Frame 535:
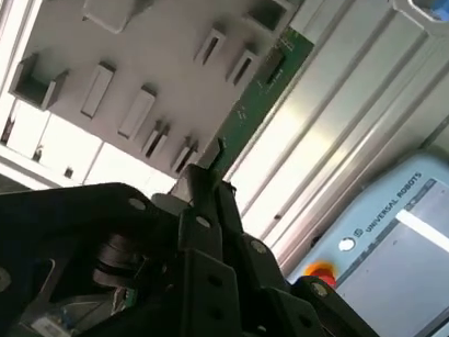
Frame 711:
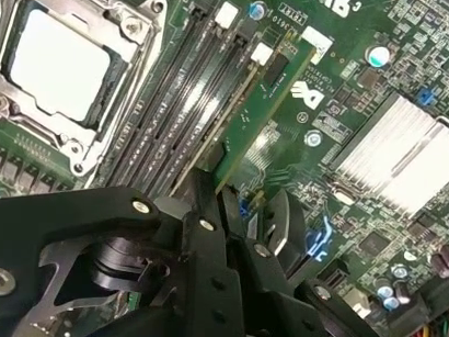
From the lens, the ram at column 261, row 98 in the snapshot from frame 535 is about 16.8 cm away.
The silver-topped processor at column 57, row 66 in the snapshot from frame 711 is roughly 4.5 cm across.
